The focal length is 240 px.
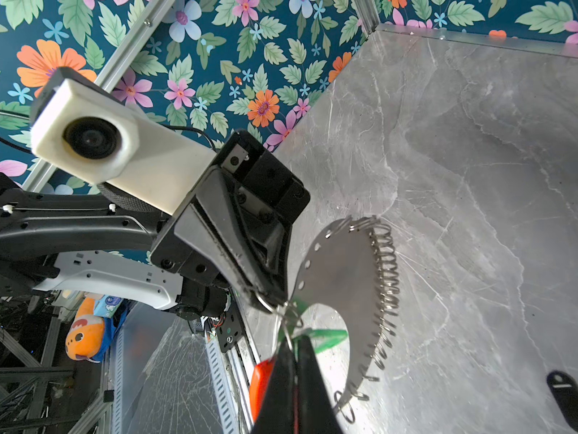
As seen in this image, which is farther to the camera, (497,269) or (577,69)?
(577,69)

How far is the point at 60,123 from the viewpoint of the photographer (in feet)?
0.345

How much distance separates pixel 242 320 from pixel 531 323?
48.2 cm

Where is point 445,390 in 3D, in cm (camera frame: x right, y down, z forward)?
(19.8, 20.6, 30.9)

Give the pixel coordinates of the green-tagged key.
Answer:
[326, 336]

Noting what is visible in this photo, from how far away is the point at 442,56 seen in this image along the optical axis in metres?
0.493

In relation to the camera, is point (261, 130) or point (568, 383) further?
point (261, 130)

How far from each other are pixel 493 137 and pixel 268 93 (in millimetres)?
544

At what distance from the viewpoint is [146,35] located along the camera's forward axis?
19.23 inches

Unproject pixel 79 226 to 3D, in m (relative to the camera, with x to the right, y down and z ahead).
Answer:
(-0.219, 0.009, 0.261)

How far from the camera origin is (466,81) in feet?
1.438

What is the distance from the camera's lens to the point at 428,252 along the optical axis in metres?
0.377

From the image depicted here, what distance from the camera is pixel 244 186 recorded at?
0.535 ft

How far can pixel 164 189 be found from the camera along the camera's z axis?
15.5cm

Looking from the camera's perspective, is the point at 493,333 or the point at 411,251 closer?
the point at 493,333

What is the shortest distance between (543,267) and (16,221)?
0.594m

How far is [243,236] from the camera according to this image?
126 millimetres

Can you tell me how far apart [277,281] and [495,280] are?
1.131 ft
